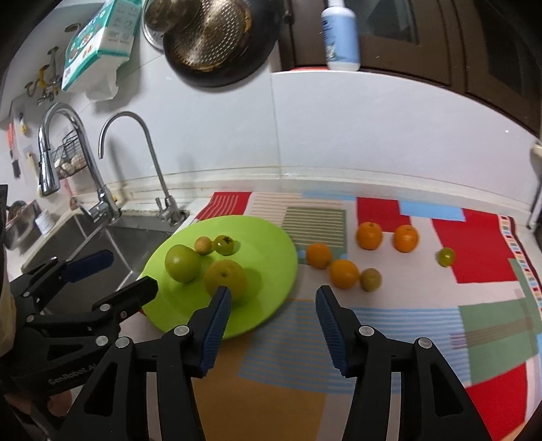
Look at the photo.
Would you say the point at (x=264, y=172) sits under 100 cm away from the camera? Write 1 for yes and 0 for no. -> 1
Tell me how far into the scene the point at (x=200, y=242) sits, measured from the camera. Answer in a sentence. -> From where the picture was taken, the point at (x=200, y=242) is about 29.4 cm away.
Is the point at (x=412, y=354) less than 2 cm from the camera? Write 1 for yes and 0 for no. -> 0
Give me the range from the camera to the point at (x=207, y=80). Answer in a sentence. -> Seen from the camera, the point at (x=207, y=80) lies at a depth of 31.2 cm.
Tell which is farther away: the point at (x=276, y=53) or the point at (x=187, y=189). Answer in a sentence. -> Of the point at (x=276, y=53) and the point at (x=187, y=189), the more remote from the camera is the point at (x=187, y=189).
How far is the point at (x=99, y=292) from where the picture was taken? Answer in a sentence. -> Measured from the camera, the point at (x=99, y=292) is 27.8 cm away.
